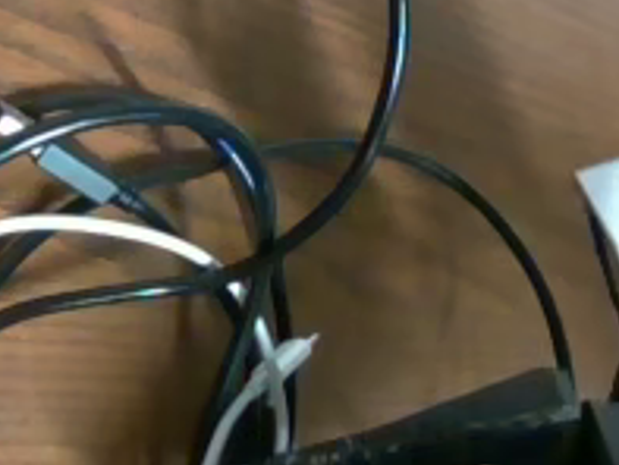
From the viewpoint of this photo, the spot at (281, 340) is 11.5 inches away.
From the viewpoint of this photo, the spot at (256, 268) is 11.0 inches away.
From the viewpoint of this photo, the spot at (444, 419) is 9.2 inches away.
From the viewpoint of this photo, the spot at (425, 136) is 14.4 inches away.
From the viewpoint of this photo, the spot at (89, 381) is 9.7 inches away.
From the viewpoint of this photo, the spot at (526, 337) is 15.8 inches away.
